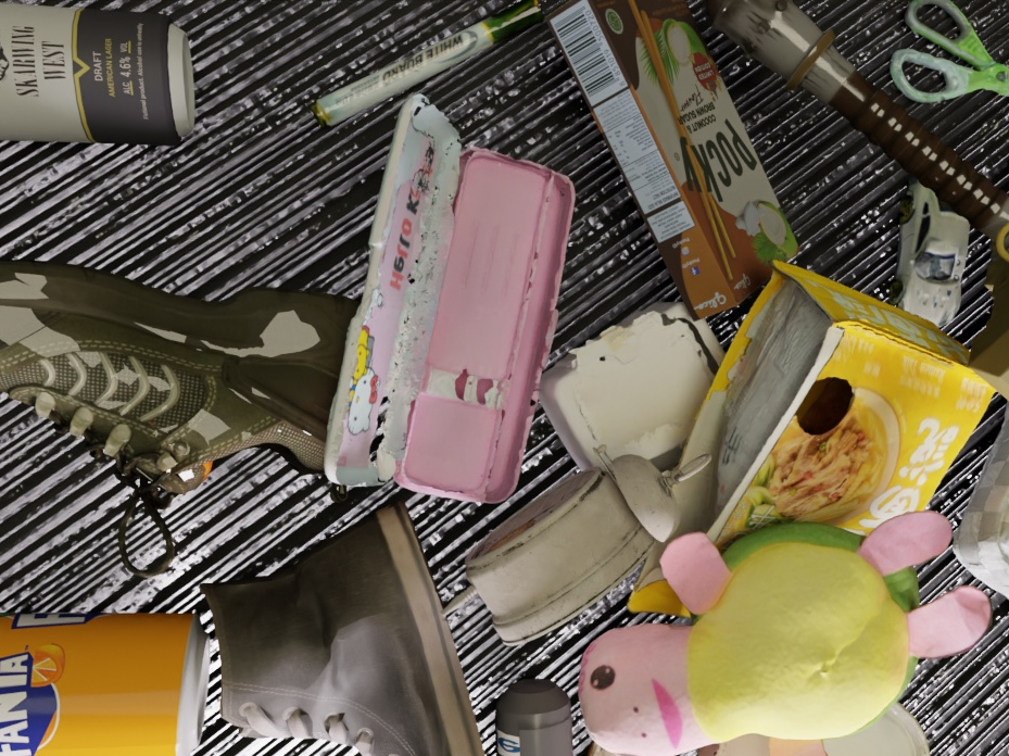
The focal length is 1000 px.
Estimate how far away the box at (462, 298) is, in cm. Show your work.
Opposite edges: (424, 95), (339, 484)
Real span ≈ 22.1 cm
Apparent span = √((424 − 339)² + (484 − 95)²) = 398 px
Distance from the camera = focal length × real span / apparent span = 1000 × 22.1 / 398 = 55.5 cm
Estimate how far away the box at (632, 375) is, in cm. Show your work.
Opposite edges: (540, 384), (710, 384)
Real span ≈ 10.2 cm
Apparent span = 710 − 540 = 170 px
Distance from the camera = focal length × real span / apparent span = 1000 × 10.2 / 170 = 60.0 cm
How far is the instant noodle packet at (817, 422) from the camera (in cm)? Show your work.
Opposite edges: (853, 289), (722, 549)
Real span ≈ 17.5 cm
Apparent span = √((853 − 722)² + (549 − 289)²) = 291 px
Distance from the camera = focal length × real span / apparent span = 1000 × 17.5 / 291 = 60.1 cm
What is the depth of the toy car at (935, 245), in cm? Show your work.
Opposite edges: (932, 190), (917, 316)
Real span ≈ 8.6 cm
Apparent span = √((932 − 917)² + (316 − 190)²) = 127 px
Distance from the camera = focal length × real span / apparent span = 1000 × 8.6 / 127 = 67.7 cm
